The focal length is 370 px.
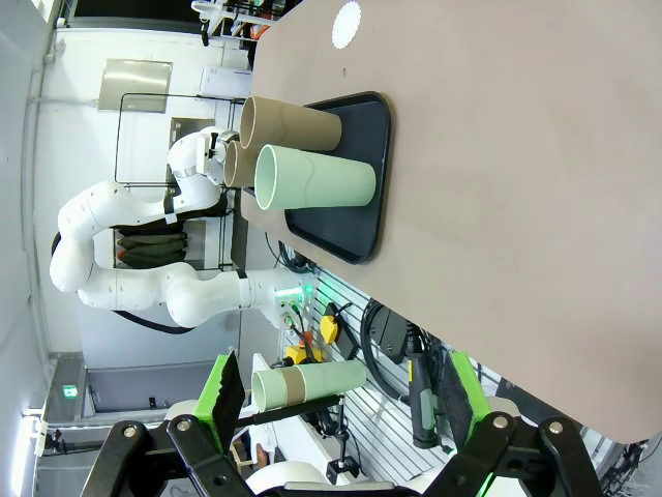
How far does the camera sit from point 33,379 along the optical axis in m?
3.097

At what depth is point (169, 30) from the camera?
3363 mm

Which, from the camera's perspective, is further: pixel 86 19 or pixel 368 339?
pixel 86 19

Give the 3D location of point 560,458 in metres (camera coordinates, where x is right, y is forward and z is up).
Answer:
(0.059, 0.075, -0.052)

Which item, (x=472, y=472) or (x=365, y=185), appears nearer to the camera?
(x=472, y=472)

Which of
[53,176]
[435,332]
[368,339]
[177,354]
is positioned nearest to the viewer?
[435,332]

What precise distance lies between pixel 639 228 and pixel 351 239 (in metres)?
0.431

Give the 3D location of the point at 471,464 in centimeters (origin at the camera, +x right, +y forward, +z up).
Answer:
(3.4, 7.8, -5.0)

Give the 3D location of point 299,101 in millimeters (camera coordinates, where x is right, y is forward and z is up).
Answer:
(-73, 766, 344)

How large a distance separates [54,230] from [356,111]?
14.361 feet

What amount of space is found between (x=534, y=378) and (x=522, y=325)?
5.4 cm

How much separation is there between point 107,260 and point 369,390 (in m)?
4.071

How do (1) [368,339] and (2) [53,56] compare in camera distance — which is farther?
(2) [53,56]

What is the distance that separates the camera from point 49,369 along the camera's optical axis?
11.925 feet

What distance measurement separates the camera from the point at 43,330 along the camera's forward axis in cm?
361.7

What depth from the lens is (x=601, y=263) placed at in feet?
0.845

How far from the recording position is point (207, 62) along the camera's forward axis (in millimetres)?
3756

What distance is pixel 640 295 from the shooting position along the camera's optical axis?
225mm

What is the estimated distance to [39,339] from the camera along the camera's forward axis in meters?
3.445

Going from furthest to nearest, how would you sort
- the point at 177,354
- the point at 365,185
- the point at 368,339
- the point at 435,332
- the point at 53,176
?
the point at 177,354
the point at 53,176
the point at 368,339
the point at 365,185
the point at 435,332

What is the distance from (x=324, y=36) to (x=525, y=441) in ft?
2.510

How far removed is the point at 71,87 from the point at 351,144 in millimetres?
4223

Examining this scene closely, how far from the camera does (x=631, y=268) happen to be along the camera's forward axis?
0.233 m
